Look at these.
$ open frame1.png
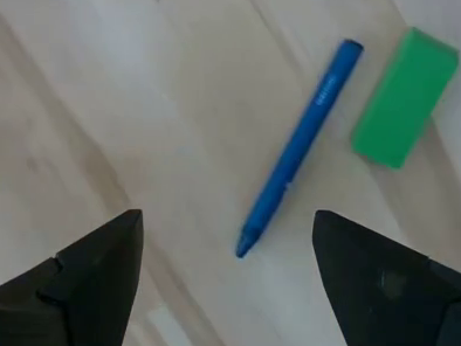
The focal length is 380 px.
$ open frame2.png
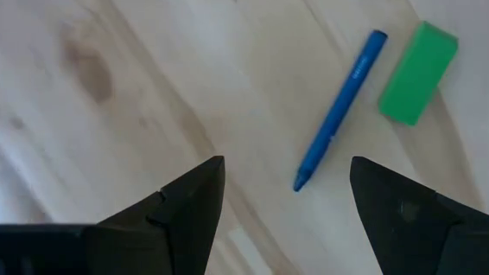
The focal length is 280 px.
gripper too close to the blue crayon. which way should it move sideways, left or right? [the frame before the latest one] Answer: left
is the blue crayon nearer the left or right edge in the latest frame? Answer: right
